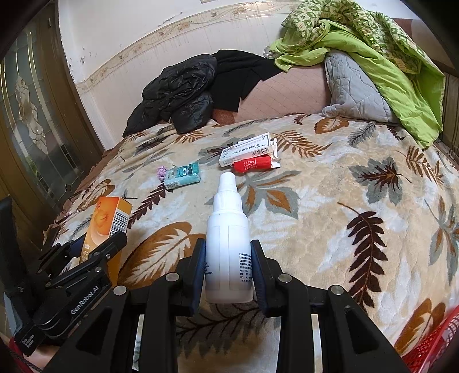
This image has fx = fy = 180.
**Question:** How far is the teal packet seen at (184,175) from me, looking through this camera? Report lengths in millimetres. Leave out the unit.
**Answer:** 340

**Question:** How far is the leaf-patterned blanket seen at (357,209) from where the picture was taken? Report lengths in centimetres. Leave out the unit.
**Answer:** 19.8

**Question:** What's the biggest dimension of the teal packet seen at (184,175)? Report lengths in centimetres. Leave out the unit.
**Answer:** 7.5

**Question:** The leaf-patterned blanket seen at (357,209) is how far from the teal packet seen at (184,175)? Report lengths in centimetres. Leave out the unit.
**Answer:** 31.0

